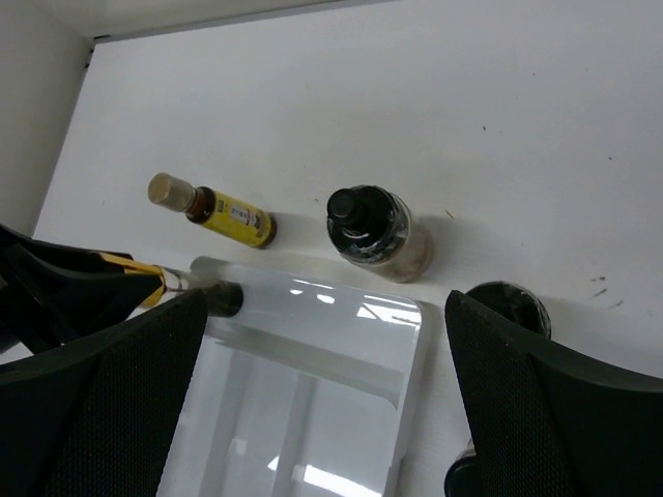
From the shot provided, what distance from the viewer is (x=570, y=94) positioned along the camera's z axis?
0.361 meters

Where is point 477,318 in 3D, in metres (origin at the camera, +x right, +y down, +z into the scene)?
(0.038, 0.020, 0.114)

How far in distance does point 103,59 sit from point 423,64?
58.6cm

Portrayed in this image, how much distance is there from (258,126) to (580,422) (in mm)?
502

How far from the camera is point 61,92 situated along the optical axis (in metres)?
0.736

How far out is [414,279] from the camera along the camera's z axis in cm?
38.6

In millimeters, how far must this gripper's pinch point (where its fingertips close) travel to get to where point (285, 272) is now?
303

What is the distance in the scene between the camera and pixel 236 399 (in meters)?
0.436

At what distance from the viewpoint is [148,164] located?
588mm

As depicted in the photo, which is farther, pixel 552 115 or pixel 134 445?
pixel 552 115

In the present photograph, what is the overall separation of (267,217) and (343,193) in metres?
0.194

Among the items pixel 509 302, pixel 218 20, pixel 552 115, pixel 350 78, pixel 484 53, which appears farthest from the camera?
pixel 218 20

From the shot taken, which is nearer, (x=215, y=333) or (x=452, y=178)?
(x=452, y=178)

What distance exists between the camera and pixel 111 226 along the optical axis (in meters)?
0.593

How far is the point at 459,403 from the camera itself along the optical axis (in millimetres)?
347

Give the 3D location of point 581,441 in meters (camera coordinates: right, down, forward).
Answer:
(0.038, 0.031, 0.064)

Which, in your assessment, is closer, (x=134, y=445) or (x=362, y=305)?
(x=134, y=445)

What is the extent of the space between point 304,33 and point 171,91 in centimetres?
22.7

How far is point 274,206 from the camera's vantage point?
475mm

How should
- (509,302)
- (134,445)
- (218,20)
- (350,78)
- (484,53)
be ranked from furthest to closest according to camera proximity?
(218,20), (350,78), (484,53), (509,302), (134,445)

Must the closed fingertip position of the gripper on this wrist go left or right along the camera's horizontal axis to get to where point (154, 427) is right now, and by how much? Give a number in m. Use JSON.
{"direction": "left", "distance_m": 0.044}

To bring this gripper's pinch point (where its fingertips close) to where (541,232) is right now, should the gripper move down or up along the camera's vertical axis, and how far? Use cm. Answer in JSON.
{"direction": "up", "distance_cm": 3.0}

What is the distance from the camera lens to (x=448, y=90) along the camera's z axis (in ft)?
1.354

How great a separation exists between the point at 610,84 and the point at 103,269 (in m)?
0.464

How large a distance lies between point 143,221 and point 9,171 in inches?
12.80

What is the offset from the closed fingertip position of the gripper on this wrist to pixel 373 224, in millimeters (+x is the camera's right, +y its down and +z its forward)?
(29, -34, 143)

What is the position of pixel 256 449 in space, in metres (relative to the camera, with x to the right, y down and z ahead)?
(-0.087, 0.210, 0.414)
